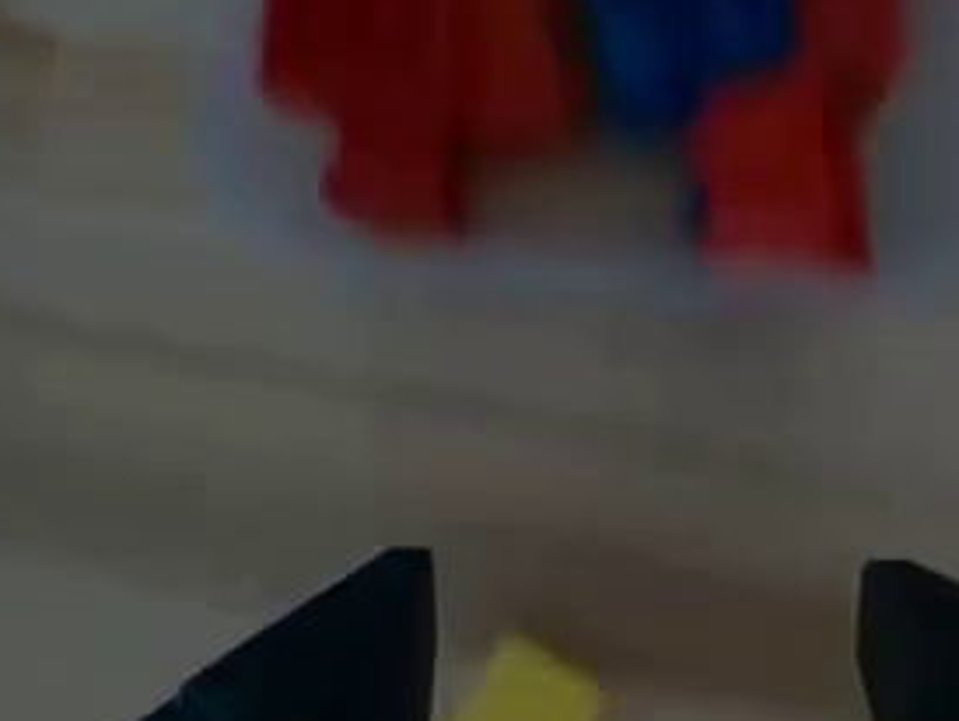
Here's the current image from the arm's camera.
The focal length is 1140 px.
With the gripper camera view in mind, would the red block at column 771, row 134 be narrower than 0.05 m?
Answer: yes
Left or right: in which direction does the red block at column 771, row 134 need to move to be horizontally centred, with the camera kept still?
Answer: left
